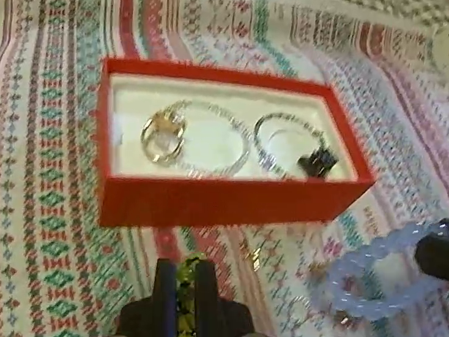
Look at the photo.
If the camera turned away from the red jewelry box at 136,201 by mistake, from which edge of the view would the red jewelry box at 136,201 leave, left or right?
a) left
b) right
a)
Suppose someone pokes the red jewelry box at 136,201 so it slides left in the picture; does it go toward the centre or away from the centre of the frame?
a) away from the centre
b) toward the centre
a)
